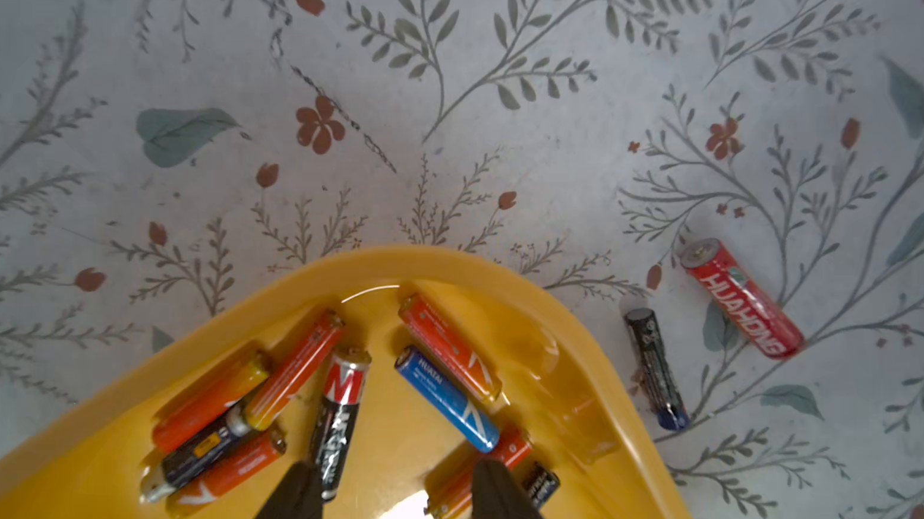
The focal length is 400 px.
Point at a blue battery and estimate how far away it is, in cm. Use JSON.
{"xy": [445, 399], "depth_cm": 13.8}
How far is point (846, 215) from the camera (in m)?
0.144
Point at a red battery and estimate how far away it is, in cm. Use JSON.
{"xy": [742, 299], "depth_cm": 14.3}
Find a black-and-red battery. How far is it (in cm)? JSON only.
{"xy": [340, 415], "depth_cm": 13.5}
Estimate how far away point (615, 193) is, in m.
0.140
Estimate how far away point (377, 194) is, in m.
0.136
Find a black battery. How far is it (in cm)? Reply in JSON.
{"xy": [658, 369], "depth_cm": 14.5}
